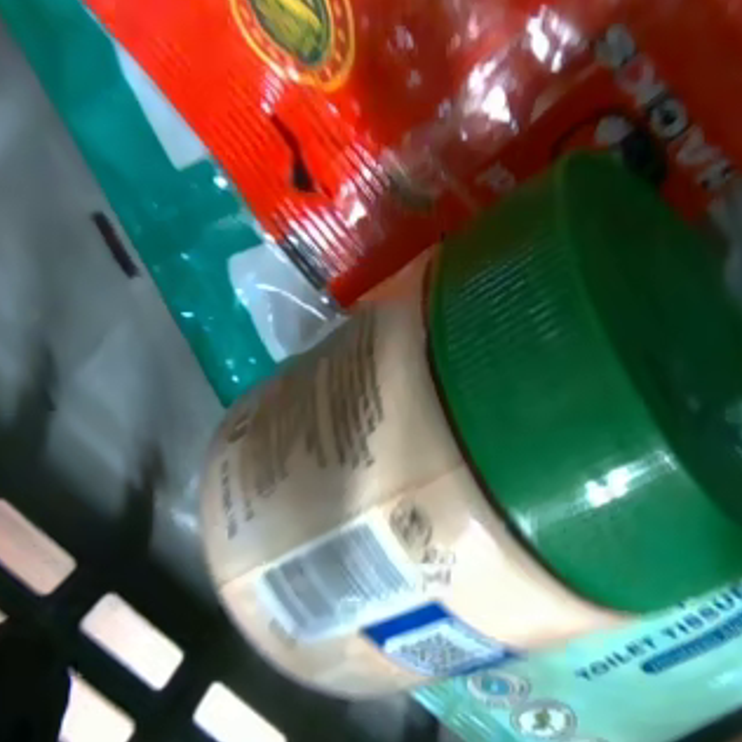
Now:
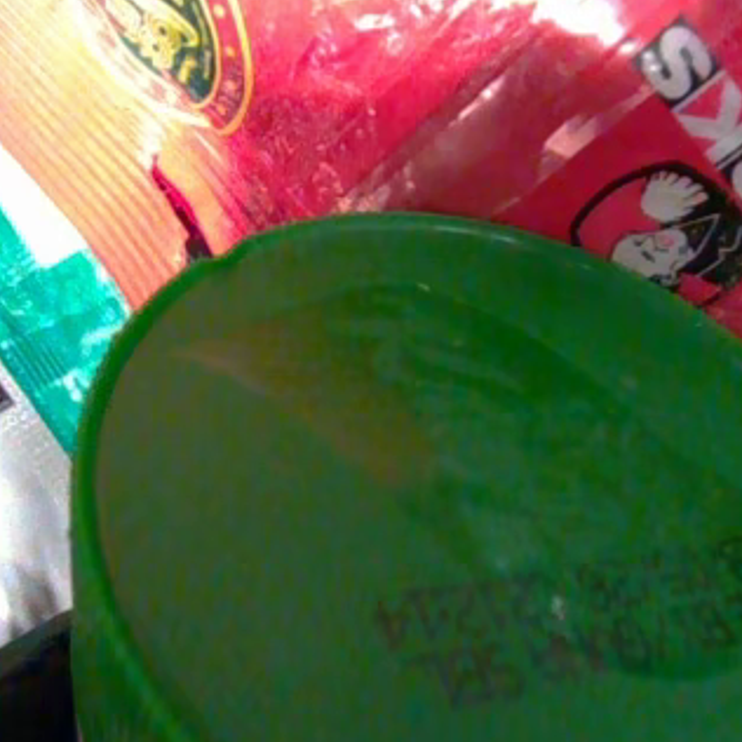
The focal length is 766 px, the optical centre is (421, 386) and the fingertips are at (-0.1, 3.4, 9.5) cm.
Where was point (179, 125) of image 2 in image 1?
[295, 84]
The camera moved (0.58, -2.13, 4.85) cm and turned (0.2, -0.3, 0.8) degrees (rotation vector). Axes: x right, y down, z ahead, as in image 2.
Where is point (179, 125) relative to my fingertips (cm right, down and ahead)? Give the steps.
Match in image 1: (295, 84)
Lens distortion: small
Without the rotation = (295, 84) rotated by (-0.2, 0.3, -0.8) degrees = (295, 89)
Shift in x = 295 - 179 = 116 px
Pixels from centre = 295 - 421 = -126 px
Depth = (focal length × move right - pixels from centre × move ahead) / shift = (766 × 0.58 - (-126) × 4.85) / 116 = (444.28 - (-611.1)) / 116 = 1055.38 / 116 = 9.1 cm
Right of the camera = (x - centre x) × depth / focal length = (179 - 421) × 9.1 / 766 = -2.9 cm
Down from the camera = (y - centre y) × depth / focal length = (125 - 386) × 9.1 / 766 = -3.1 cm
Offset = (right, down, depth) - fingertips = (-2.9, -3.1, 9.1) - (-0.1, 3.4, 9.5) = (-2.8, -6.5, -0.4) cm
Between the fingers? no
